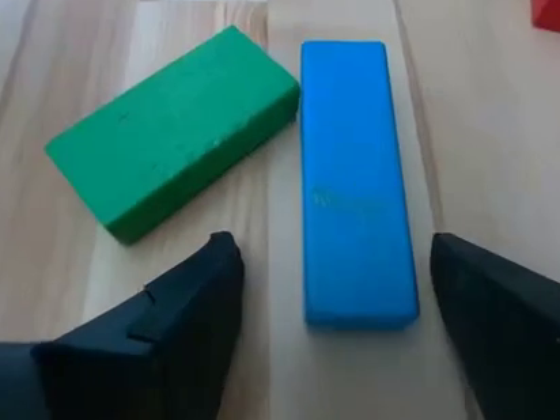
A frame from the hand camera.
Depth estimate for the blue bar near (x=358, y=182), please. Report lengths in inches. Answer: about 3.8 in
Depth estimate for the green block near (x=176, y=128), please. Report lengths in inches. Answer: about 4.0 in
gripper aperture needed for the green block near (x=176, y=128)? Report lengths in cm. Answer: about 2.9 cm
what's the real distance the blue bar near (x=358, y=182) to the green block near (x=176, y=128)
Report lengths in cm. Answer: about 4.3 cm
